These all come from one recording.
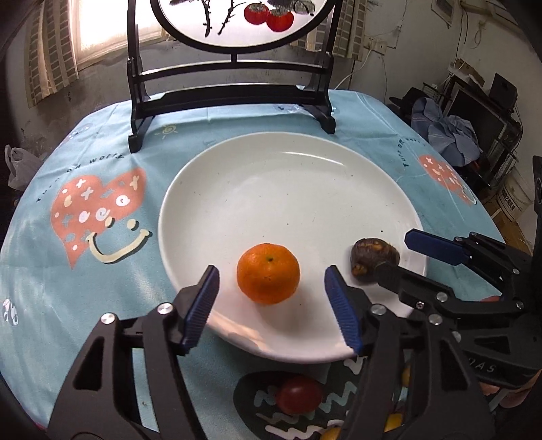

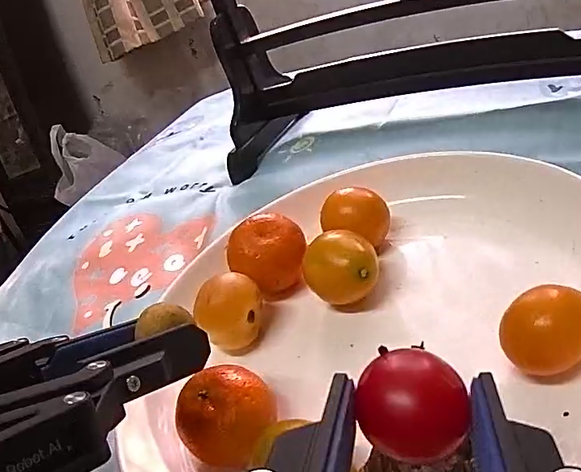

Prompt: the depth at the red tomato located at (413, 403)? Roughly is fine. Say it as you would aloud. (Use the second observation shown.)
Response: Ten centimetres.

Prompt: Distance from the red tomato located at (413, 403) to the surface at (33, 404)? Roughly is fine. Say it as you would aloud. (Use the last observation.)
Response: Ten centimetres.

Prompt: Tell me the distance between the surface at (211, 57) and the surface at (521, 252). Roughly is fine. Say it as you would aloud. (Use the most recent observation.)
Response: One hundred eighteen centimetres.

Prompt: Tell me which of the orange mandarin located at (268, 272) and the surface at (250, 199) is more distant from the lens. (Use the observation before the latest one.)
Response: The surface at (250, 199).

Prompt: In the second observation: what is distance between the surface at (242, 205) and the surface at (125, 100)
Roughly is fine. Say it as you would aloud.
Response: One hundred twenty-eight centimetres.

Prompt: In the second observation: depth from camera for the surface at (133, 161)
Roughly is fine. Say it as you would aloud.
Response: Sixty-two centimetres.

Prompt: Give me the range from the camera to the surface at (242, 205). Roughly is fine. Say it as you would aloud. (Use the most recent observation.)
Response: Thirty-nine centimetres.

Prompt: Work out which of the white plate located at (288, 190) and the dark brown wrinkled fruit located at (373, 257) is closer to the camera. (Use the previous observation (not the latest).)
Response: The dark brown wrinkled fruit.

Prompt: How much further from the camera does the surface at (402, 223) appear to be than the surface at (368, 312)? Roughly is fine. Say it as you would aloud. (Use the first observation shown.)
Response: Thirteen centimetres.

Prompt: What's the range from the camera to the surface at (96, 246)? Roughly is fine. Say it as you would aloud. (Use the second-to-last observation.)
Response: Fifteen centimetres.

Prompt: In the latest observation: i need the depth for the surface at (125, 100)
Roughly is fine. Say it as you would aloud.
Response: One hundred forty-nine centimetres.

